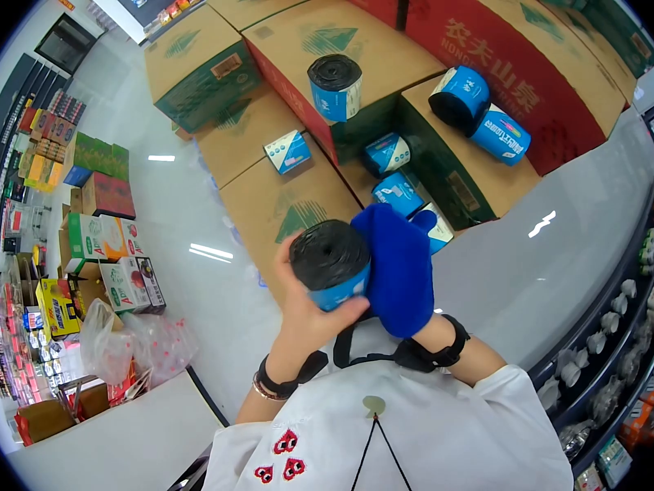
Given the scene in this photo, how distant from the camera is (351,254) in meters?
0.23

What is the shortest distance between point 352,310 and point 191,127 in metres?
0.67

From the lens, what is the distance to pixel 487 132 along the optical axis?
0.28 meters

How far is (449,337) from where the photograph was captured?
0.27m

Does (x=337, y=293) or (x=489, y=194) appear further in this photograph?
(x=489, y=194)

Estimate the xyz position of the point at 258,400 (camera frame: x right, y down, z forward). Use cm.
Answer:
(-10.2, 22.4, 30.7)

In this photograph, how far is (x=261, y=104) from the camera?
1.924 ft

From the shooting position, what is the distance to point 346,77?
281 millimetres

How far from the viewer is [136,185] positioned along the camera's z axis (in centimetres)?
174.4

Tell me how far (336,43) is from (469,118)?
29.7 cm

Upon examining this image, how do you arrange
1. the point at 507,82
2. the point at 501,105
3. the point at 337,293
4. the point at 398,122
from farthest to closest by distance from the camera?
the point at 398,122 → the point at 501,105 → the point at 507,82 → the point at 337,293

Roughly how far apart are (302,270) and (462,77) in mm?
363

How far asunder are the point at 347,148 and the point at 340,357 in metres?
0.41

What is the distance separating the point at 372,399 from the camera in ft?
0.87

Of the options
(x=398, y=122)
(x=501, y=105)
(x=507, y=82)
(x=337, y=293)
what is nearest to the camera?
(x=337, y=293)

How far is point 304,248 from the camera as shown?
239 millimetres

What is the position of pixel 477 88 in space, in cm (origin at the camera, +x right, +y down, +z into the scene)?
(22.4, -23.9, 27.3)

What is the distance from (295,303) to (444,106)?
35.0cm

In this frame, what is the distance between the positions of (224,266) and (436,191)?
1441 mm

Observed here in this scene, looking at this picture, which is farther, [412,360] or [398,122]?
[398,122]

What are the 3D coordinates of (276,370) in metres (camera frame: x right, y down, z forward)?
(-0.065, 0.159, 0.289)

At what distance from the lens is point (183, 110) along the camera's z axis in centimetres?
51.0

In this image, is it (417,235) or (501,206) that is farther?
(501,206)
